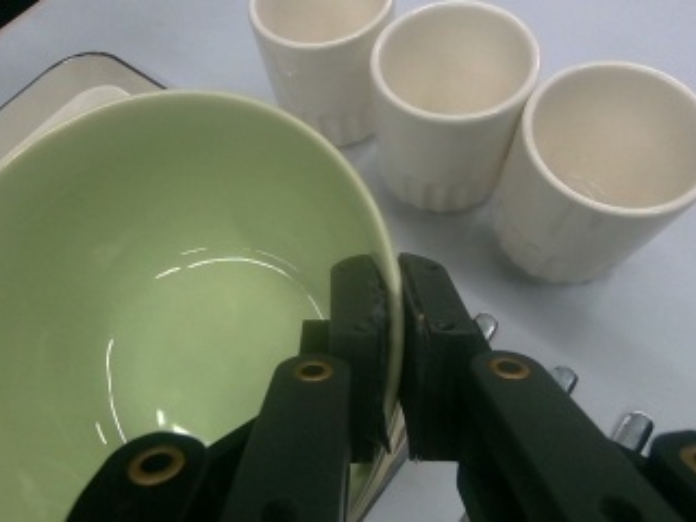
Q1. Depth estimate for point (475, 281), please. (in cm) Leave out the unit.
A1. 21.3

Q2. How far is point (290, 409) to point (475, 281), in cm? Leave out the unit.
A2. 16.5

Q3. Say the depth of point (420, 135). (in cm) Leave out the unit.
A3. 17.7

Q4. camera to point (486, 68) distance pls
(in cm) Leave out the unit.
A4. 19.7

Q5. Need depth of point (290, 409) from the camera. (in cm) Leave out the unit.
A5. 6.2

